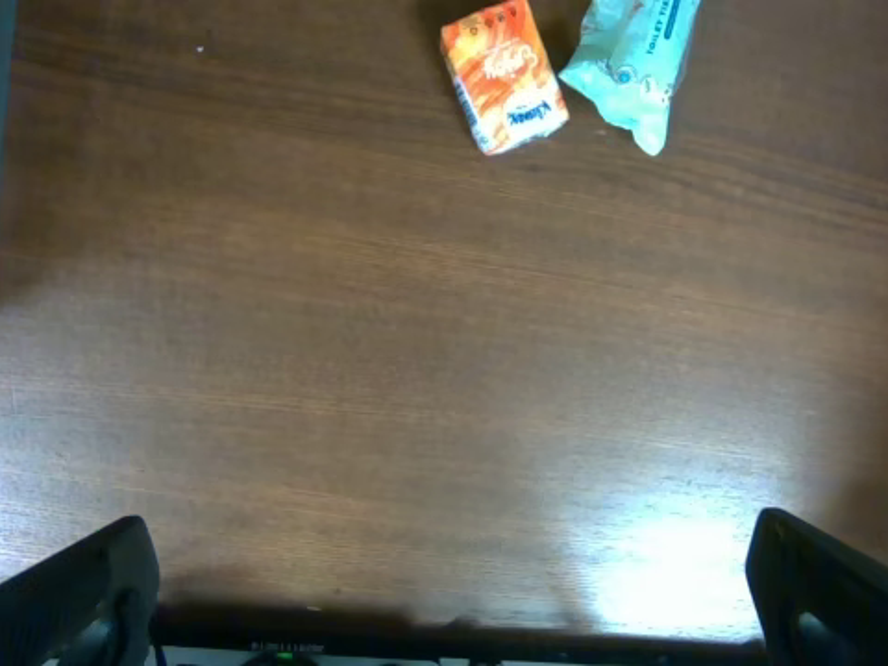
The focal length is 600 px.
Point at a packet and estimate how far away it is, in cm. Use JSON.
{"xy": [626, 71], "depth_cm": 33.6}
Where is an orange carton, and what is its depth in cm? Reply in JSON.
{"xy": [494, 52], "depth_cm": 34.0}
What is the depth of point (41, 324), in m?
0.35
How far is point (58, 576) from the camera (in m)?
0.07
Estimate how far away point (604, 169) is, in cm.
38.7
